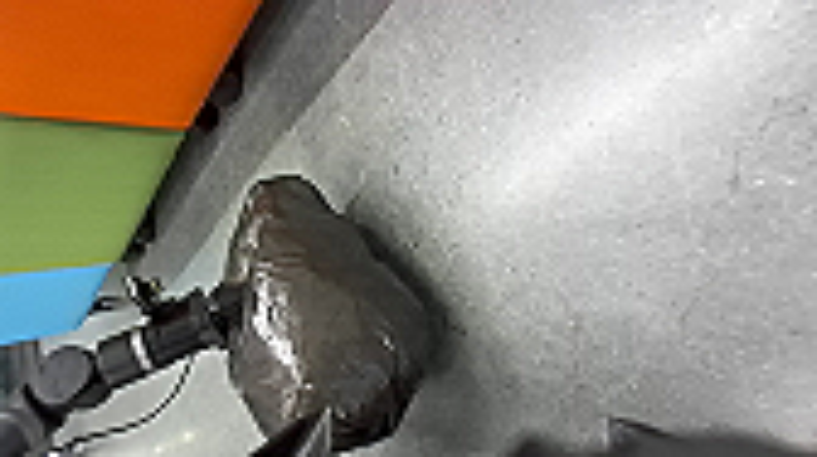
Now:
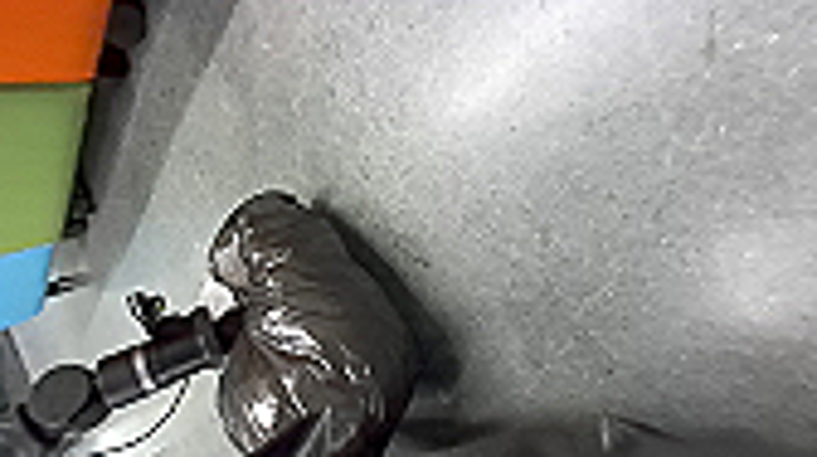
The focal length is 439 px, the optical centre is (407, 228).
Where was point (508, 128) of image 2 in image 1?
[552, 222]
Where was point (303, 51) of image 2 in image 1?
[378, 131]
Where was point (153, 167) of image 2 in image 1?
[218, 209]
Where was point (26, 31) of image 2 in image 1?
[150, 87]
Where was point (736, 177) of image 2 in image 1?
[756, 294]
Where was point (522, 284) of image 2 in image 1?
[551, 365]
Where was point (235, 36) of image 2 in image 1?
[319, 111]
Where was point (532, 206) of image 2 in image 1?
[567, 294]
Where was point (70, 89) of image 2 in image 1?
[168, 134]
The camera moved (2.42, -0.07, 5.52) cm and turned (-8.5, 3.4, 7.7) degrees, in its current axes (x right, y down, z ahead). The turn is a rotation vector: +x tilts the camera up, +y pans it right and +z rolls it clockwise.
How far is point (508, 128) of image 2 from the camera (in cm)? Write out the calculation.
In image 1: (552, 222)
Lens distortion: small
Without the rotation = (552, 222) rotated by (8.5, -3.4, -7.7) degrees = (519, 139)
Disparity in x = 519 - 508 = 11 px
Pixels from centre = 519 - 407 = 112 px
Depth = (focal length × move right - pixels from centre × move ahead) / disparity = (439 × 2.42 - 112 × 5.52) / 11 = (1062.38 - 618.24) / 11 = 444.14 / 11 = 40.4 cm
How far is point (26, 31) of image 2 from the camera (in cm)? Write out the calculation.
In image 1: (150, 87)
Lens distortion: small
Without the rotation = (150, 87) rotated by (8.5, -3.4, -7.7) degrees = (74, 46)
Disparity in x = 74 - 26 = 48 px
Pixels from centre = 74 - 407 = -333 px
Depth = (focal length × move right - pixels from centre × move ahead) / disparity = (439 × 2.42 - (-333) × 5.52) / 48 = (1062.38 - (-1838.16)) / 48 = 2900.54 / 48 = 60.4 cm
